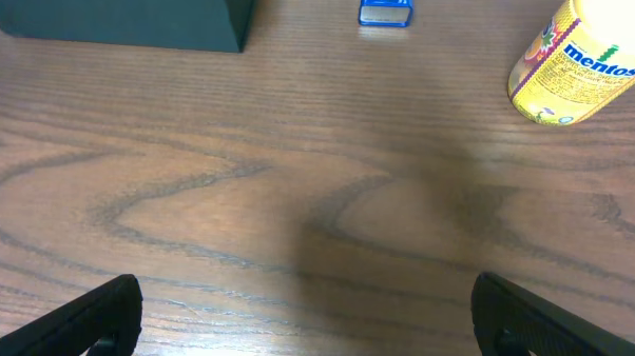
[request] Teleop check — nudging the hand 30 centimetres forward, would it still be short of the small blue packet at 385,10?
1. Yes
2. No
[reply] 2. No
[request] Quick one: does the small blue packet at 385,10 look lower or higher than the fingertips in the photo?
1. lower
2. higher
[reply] 2. higher
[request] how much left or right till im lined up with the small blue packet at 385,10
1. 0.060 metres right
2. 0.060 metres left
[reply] 1. 0.060 metres right
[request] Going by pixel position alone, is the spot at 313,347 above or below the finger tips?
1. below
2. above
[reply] 1. below
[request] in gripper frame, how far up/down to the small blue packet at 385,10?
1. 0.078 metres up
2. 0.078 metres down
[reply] 1. 0.078 metres up
